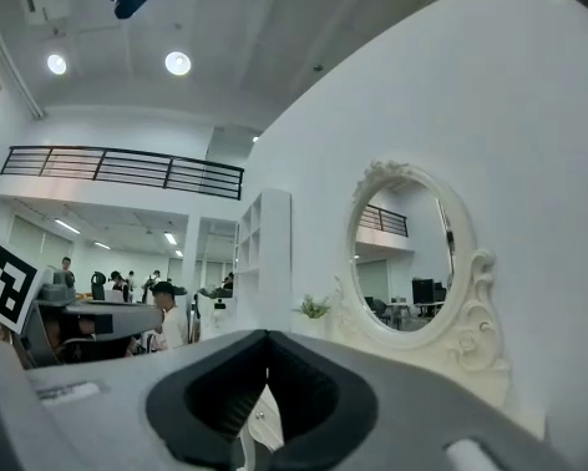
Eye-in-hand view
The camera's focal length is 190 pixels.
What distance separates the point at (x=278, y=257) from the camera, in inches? 55.2 inches or so.
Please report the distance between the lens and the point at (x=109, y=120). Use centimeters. Around 294.8 centimeters.
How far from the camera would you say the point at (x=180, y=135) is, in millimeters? Somewhere near 3809 millimeters.
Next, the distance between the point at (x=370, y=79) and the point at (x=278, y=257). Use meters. The distance is about 1.294 meters.
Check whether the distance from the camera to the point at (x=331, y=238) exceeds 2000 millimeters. nope
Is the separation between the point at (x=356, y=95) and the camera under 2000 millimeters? yep
